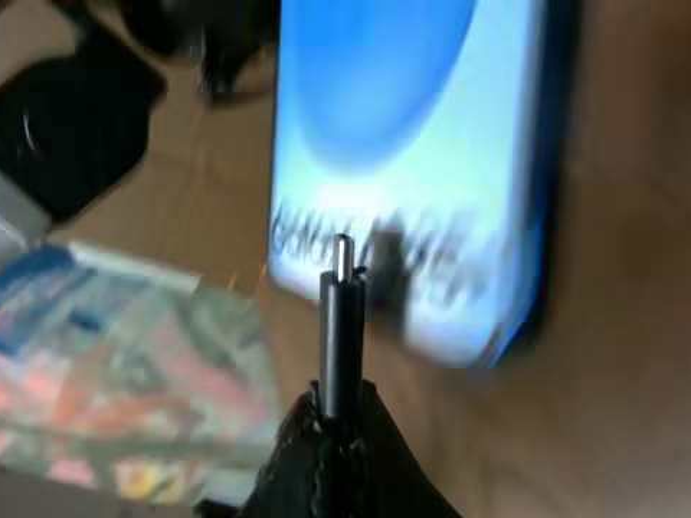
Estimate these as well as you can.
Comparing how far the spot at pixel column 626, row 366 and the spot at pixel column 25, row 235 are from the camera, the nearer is the spot at pixel column 25, row 235.
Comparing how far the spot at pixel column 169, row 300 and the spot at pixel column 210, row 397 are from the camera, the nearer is the spot at pixel column 169, row 300.
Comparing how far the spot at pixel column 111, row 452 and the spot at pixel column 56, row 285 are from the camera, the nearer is the spot at pixel column 56, row 285.
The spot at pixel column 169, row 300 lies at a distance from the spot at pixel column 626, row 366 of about 810 mm.
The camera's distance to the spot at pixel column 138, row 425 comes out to 1045 mm.
